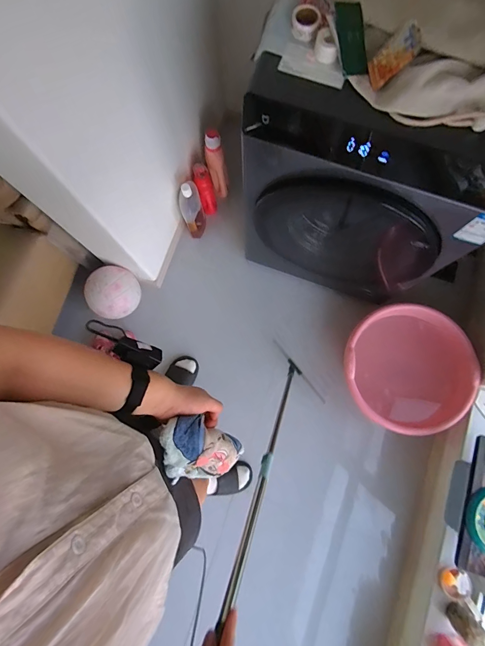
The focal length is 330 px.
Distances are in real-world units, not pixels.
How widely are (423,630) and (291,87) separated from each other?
1594 mm

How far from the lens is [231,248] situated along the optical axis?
4.628 feet

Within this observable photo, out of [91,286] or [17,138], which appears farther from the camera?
[91,286]

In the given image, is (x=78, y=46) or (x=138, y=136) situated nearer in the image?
(x=78, y=46)

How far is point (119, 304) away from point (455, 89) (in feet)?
3.746

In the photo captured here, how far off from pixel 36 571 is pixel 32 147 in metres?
0.818

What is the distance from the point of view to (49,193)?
0.876 m

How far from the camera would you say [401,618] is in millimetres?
1197

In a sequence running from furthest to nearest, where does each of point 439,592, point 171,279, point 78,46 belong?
1. point 171,279
2. point 439,592
3. point 78,46

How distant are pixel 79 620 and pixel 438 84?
32.58 inches

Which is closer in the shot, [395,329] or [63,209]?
[63,209]

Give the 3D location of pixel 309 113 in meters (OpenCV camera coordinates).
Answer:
(0.128, -0.402, 0.633)

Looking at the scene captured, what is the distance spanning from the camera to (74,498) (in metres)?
0.274

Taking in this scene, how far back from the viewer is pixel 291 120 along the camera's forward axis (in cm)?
64.8

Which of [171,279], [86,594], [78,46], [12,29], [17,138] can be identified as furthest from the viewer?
[171,279]

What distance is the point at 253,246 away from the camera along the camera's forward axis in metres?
1.389

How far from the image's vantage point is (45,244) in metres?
1.036

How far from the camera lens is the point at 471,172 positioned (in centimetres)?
62.7

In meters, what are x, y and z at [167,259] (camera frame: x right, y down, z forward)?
(-0.304, -0.257, 1.340)

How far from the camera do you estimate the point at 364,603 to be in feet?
4.844

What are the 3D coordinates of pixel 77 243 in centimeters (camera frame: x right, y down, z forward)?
(-56.9, -27.4, 113.8)

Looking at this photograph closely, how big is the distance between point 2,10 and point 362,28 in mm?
584

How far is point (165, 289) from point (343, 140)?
40.82 inches
